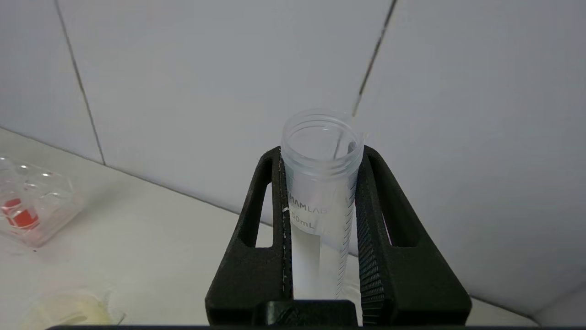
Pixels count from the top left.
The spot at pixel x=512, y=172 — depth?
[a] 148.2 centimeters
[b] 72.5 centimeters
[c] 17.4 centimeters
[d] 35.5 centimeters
d

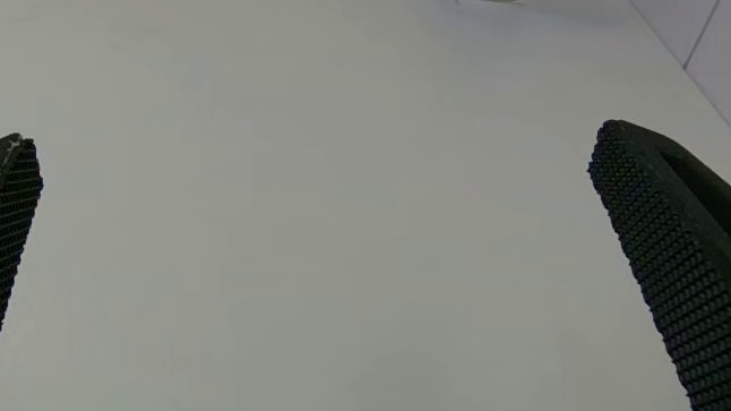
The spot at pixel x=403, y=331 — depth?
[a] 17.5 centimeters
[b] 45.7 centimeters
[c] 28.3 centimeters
c

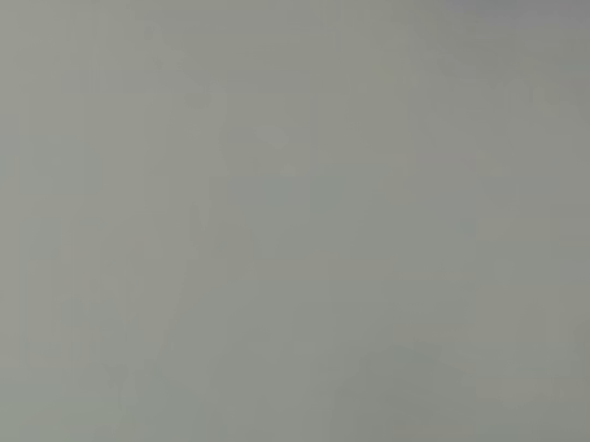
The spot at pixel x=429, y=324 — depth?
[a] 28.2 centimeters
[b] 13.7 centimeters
a

